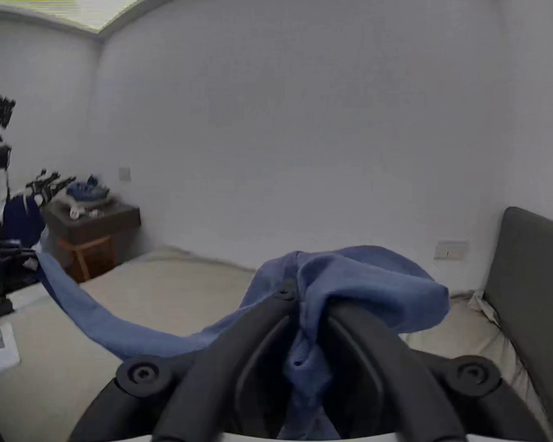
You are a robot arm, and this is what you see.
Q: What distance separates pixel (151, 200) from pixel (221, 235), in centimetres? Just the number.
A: 65.4
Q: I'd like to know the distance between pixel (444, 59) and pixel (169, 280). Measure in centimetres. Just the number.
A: 175.0
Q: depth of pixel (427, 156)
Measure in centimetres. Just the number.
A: 82.9
